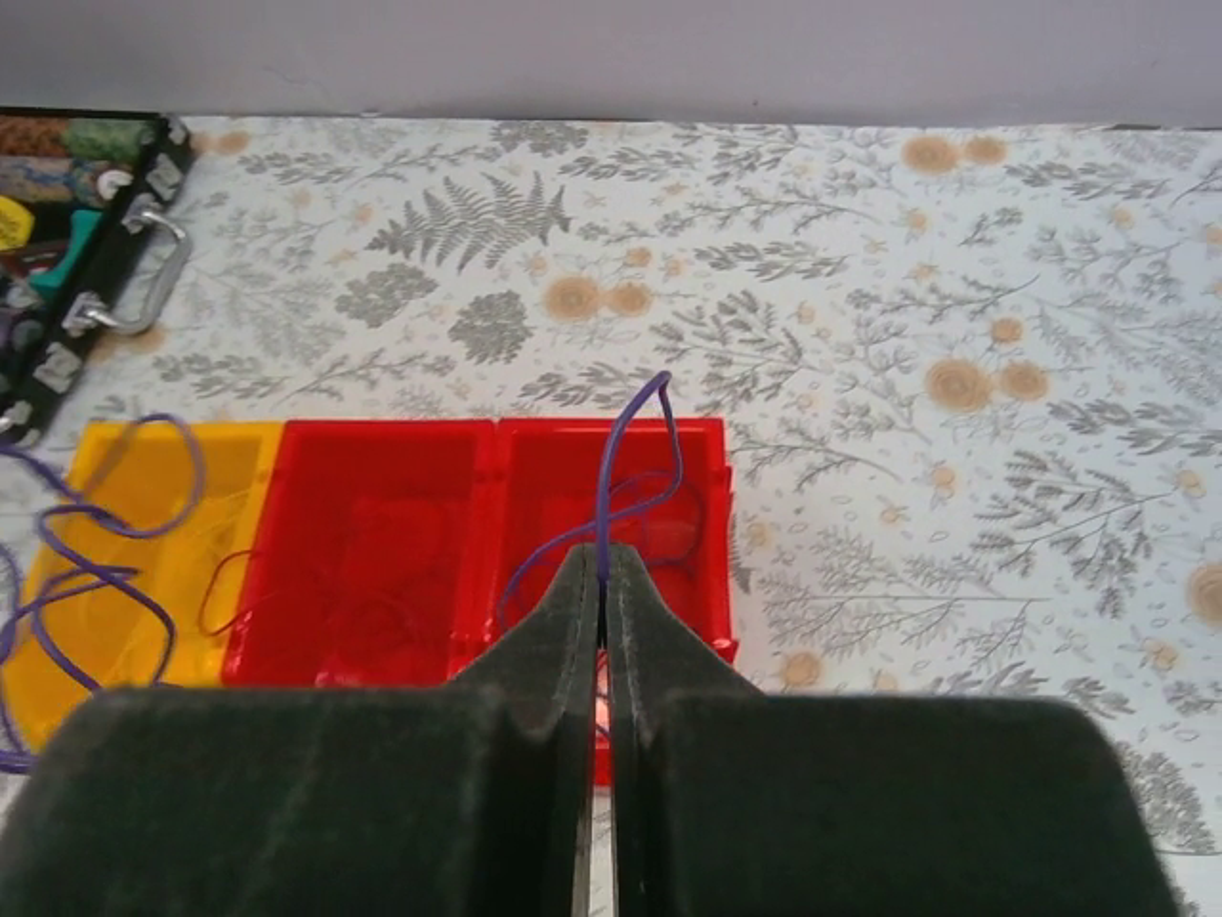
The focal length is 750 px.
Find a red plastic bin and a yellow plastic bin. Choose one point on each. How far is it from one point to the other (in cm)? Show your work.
Red plastic bin: at (363, 577), depth ≈ 44.7 cm
Yellow plastic bin: at (104, 631), depth ≈ 42.0 cm
Difference across the image ≈ 14.2 cm
Depth difference = 44.7 − 42.0 = 2.7 cm
Straight-line distance = √(difference across the image² + depth difference²) = √(14.2² + 2.7²) = 14.5 cm
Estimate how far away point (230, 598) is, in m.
0.369
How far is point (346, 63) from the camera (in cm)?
59.0
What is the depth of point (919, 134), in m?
0.567
